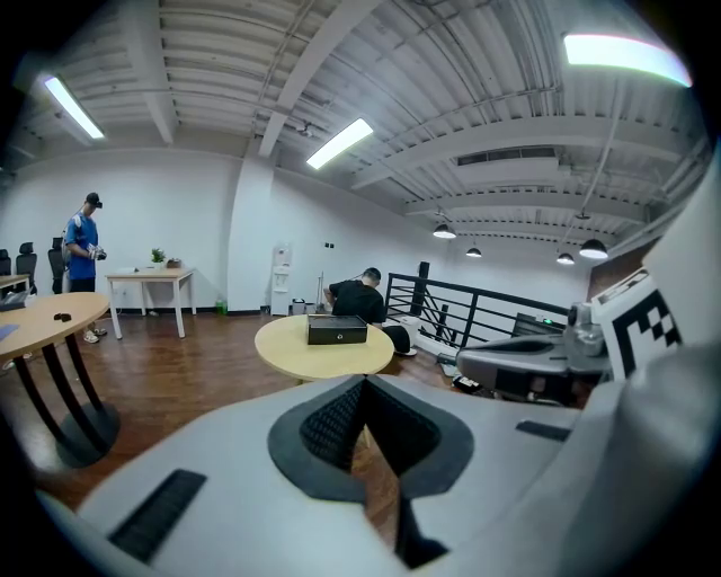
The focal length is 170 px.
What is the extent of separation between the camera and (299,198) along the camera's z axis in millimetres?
2839

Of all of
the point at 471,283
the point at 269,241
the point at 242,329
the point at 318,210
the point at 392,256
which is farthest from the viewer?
the point at 471,283

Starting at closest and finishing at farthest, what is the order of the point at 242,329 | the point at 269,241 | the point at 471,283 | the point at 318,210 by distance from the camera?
the point at 242,329, the point at 269,241, the point at 318,210, the point at 471,283

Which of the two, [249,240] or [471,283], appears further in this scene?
[471,283]

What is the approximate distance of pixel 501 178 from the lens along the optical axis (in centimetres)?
178.2

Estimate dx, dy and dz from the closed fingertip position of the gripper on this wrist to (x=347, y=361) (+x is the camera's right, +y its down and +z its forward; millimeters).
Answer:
(-62, 188, 448)

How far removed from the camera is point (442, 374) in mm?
1704

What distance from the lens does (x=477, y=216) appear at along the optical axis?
4.22 metres

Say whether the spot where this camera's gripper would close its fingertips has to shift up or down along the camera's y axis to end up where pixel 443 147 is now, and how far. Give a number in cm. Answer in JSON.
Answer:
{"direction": "up", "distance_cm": 194.8}

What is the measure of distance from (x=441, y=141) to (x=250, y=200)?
2.92 meters

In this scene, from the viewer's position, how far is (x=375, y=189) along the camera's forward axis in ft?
12.35

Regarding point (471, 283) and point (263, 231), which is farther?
point (471, 283)

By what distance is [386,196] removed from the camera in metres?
4.01

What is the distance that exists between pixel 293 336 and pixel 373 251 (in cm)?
373.7

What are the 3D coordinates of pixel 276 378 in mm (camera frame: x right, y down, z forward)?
(-760, 764, 1304)

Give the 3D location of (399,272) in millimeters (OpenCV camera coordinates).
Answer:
(1057, -558, 4922)

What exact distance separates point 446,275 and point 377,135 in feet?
18.12

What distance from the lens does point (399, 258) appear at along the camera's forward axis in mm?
4817

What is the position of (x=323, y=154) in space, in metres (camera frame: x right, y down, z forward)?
(-0.505, -1.742, 1.806)

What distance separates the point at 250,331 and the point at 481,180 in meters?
4.00

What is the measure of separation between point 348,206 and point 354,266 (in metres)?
1.35

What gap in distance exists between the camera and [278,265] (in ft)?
8.92

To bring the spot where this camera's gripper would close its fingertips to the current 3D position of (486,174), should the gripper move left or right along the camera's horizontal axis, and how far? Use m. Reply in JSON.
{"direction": "right", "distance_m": 1.739}

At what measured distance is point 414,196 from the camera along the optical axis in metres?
3.88

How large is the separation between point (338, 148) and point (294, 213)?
5.182 feet

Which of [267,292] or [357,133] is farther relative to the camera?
[267,292]

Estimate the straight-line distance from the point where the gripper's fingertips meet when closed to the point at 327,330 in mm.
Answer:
554
